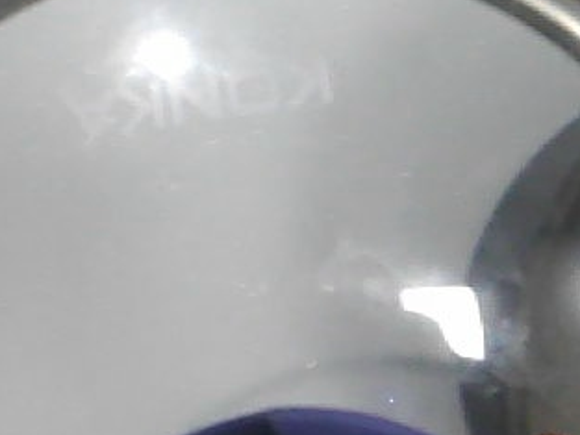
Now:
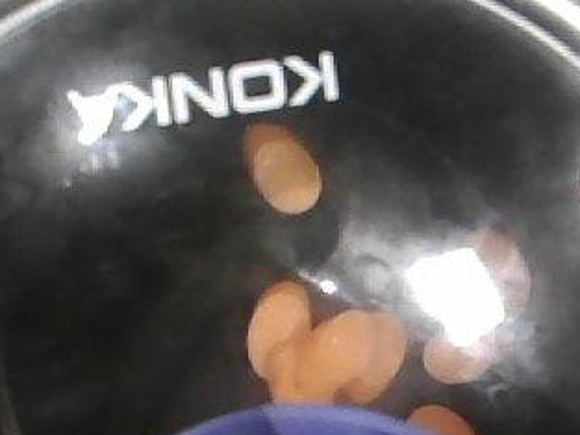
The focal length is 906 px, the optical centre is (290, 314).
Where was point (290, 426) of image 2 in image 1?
moved
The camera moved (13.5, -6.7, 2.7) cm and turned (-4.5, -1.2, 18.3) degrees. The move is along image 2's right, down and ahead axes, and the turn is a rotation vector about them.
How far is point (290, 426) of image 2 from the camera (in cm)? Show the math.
Same point in image 1: it moved, so can't triangulate
Depth ≈ 8.7 cm
